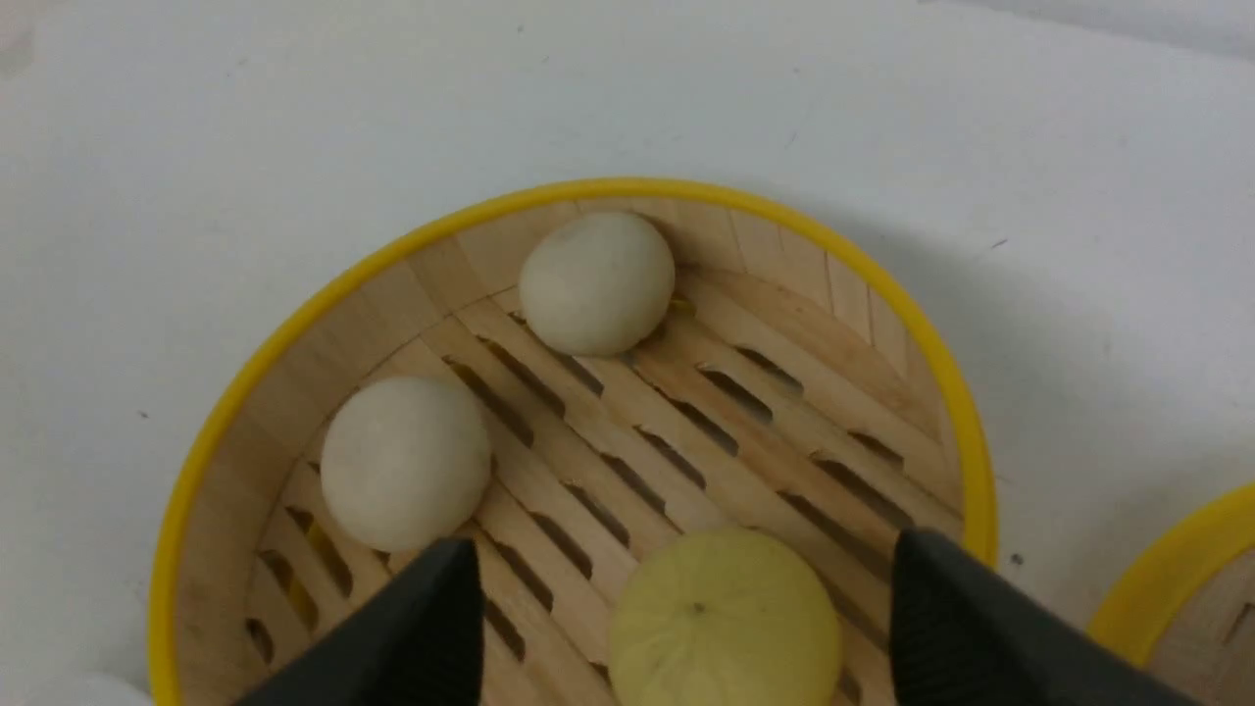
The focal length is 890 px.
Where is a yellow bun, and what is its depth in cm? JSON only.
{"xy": [724, 618], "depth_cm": 20.5}
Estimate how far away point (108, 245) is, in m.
0.459
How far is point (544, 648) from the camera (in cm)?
24.7
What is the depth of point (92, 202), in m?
0.488
